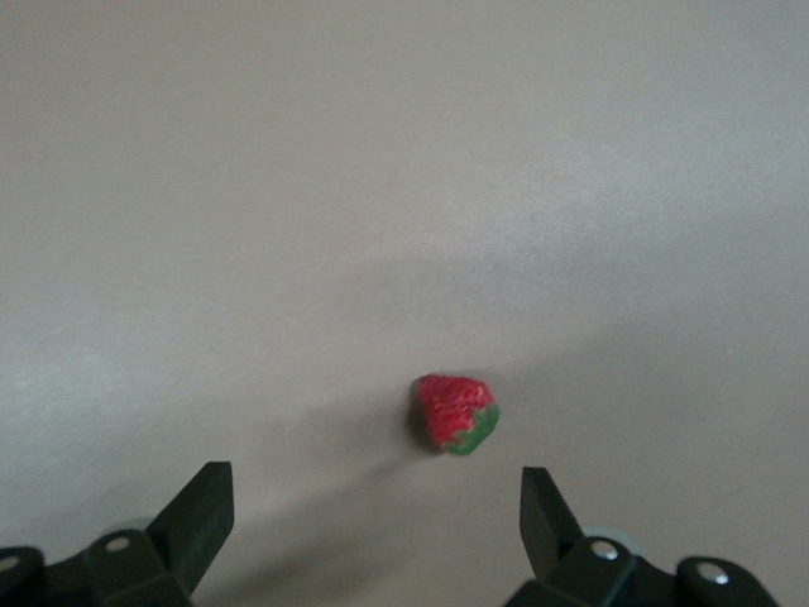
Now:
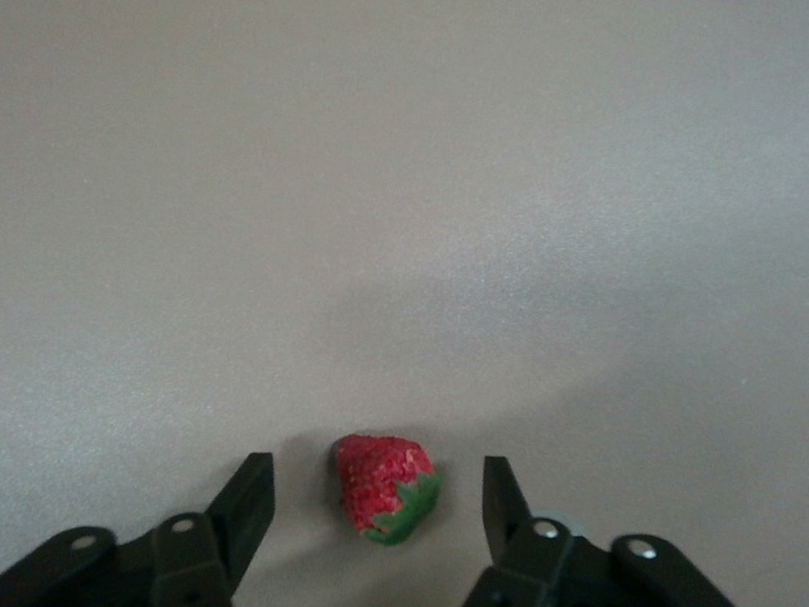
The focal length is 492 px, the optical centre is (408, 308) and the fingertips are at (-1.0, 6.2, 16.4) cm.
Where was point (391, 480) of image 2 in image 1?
[467, 406]
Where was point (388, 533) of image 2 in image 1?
[465, 444]
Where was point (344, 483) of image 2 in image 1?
[427, 409]
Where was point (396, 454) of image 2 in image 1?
[470, 388]
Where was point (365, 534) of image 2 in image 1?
[446, 445]
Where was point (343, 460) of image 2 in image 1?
[426, 393]
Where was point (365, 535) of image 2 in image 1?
[446, 446]
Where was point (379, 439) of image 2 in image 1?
[454, 378]
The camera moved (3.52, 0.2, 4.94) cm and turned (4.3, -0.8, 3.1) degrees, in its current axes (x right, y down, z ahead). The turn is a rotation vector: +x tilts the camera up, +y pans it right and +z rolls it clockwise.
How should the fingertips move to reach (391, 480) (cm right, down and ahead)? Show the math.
Same point in image 1: (467, 406)
Lens distortion: small
With the camera's turn undone = (467, 406) rotated by (-4.3, 0.8, -3.1) degrees = (481, 442)
Shift in x = 481 - 391 = 90 px
Pixels from centre = 481 - 408 = 73 px
Depth = (focal length * move right - pixels from centre * move ahead) / shift = (492 * 3.52 - 73 * 4.94) / 90 = (1731.84 - 360.62) / 90 = 1371.22 / 90 = 15.2 cm
Right of the camera = (x - centre x) * depth / focal length = (391 - 408) * 15.2 / 492 = -0.5 cm
Down from the camera = (y - centre y) * depth / focal length = (480 - 308) * 15.2 / 492 = 5.3 cm
Offset = (right, down, depth) - fingertips = (-0.5, 5.3, 15.2) - (-1.0, 6.2, 16.4) = (0.5, -0.9, -1.2) cm
If I closed now, would that point be between the fingertips? yes
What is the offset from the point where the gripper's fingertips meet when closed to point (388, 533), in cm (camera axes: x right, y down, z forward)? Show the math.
Same point in image 1: (465, 444)
Lens distortion: small
With the camera's turn undone = (465, 444) rotated by (-4.3, 0.8, -3.1) degrees = (482, 481)
Shift in x = 482 - 388 = 94 px
Pixels from centre = 482 - 408 = 74 px
Depth = (focal length * move right - pixels from centre * move ahead) / shift = (492 * 3.52 - 74 * 4.94) / 94 = (1731.84 - 365.56) / 94 = 1366.28 / 94 = 14.5 cm
Right of the camera = (x - centre x) * depth / focal length = (388 - 408) * 14.5 / 492 = -0.6 cm
Down from the camera = (y - centre y) * depth / focal length = (533 - 308) * 14.5 / 492 = 6.6 cm
Offset = (right, down, depth) - fingertips = (-0.6, 6.6, 14.5) - (-1.0, 6.2, 16.4) = (0.4, 0.4, -1.9) cm
If I closed now, would that point be between the fingertips? yes
